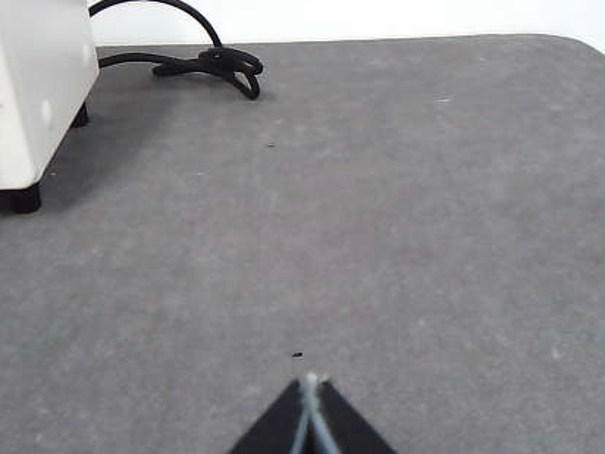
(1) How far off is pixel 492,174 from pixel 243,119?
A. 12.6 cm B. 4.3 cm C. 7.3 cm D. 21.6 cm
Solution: D.
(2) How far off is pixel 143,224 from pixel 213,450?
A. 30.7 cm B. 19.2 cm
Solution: B.
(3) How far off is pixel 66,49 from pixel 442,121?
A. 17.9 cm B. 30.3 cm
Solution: B.
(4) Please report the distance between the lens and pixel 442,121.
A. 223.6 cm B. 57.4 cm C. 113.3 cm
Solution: B.
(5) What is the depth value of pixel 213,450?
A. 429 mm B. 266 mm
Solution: B.
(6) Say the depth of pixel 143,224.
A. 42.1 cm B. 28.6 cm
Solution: A.
